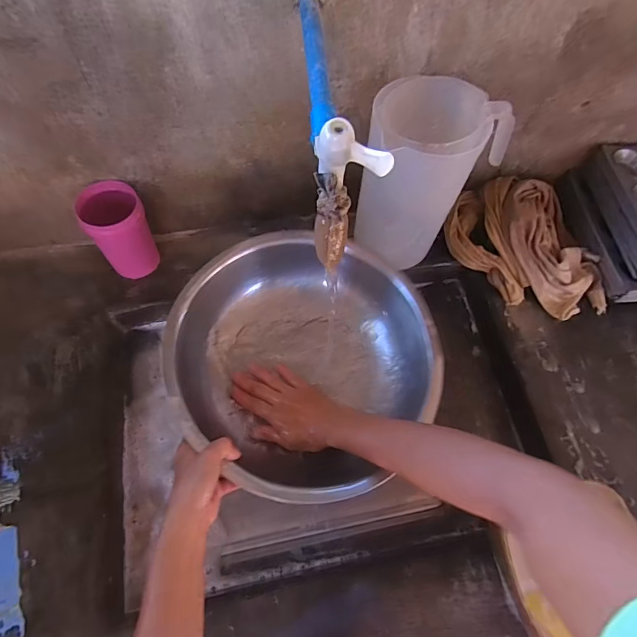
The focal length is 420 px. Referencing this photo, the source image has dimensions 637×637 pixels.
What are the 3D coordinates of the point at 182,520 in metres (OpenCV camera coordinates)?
(-0.126, 0.187, 0.379)

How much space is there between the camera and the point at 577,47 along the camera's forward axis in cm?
56.9

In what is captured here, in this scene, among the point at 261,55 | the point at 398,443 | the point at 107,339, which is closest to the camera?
the point at 398,443

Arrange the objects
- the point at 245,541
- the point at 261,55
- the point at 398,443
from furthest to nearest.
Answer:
the point at 245,541, the point at 261,55, the point at 398,443

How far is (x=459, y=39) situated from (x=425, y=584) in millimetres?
687

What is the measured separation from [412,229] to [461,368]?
25.3cm

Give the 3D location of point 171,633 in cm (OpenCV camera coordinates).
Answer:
(-11.9, 25.5, 33.1)

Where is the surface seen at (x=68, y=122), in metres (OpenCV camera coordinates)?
(-0.314, -0.246, 0.519)

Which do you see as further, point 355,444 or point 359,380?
point 359,380

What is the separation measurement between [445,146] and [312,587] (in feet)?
1.841

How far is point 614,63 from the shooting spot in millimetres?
605

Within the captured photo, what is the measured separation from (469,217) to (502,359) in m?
0.257

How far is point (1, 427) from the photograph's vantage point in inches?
22.53

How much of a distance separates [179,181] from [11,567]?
55.9cm

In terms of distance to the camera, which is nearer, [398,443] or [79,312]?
[398,443]

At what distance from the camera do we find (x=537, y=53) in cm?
56.6

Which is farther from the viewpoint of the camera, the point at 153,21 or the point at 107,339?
the point at 107,339

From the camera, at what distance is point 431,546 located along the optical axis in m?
0.548

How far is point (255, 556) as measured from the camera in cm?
58.9

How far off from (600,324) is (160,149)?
74.8 cm

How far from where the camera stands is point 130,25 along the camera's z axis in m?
0.437

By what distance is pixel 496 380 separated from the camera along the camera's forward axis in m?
0.713

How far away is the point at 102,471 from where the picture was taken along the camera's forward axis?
0.569 m
